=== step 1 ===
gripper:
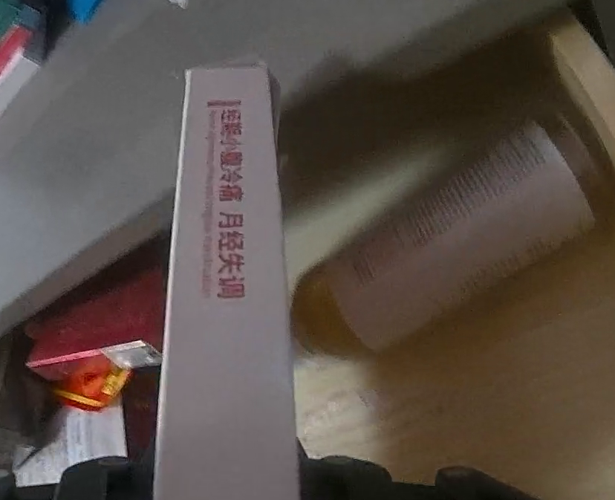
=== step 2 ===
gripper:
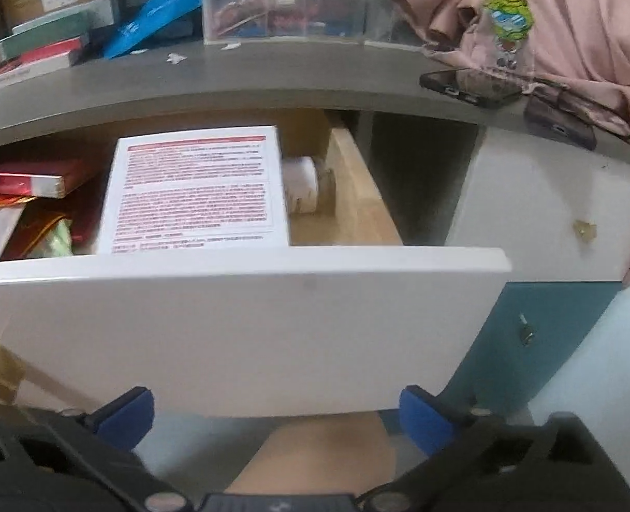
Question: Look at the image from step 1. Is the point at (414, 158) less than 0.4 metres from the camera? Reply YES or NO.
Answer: YES.

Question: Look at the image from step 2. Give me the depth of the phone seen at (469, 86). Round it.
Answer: 0.33 metres.

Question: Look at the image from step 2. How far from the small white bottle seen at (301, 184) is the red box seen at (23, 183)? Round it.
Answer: 0.24 metres.

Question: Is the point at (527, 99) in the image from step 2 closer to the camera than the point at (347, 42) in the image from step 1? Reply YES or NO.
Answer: NO.

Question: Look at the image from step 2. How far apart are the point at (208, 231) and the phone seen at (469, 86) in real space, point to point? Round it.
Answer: 0.28 metres.

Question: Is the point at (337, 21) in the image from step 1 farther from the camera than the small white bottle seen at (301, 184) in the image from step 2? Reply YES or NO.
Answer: NO.

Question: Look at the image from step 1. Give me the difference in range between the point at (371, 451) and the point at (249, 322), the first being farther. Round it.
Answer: 0.14 metres.

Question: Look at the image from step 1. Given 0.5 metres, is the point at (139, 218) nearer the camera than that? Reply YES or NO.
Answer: YES.

